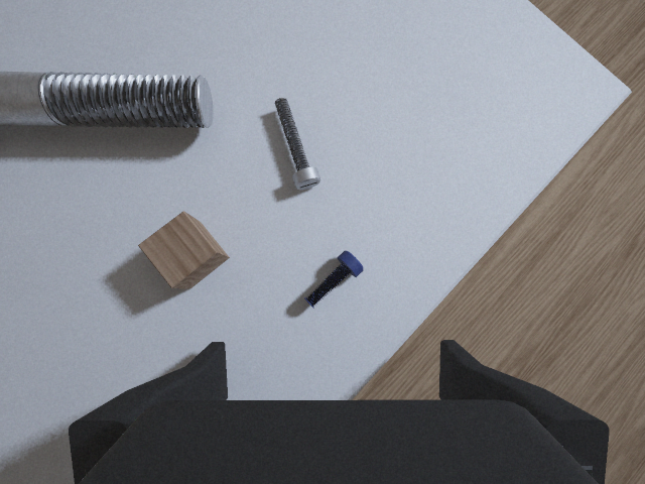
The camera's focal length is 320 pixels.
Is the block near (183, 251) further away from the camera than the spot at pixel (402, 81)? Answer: no
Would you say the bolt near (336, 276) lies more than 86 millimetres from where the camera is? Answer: yes
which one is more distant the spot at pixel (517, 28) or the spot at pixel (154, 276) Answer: spot at pixel (517, 28)
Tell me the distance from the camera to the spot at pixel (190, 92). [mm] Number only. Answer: 121
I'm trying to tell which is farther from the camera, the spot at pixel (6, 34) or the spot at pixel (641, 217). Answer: spot at pixel (641, 217)
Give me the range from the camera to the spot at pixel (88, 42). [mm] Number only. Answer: 147
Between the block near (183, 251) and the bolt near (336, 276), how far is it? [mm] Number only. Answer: 58
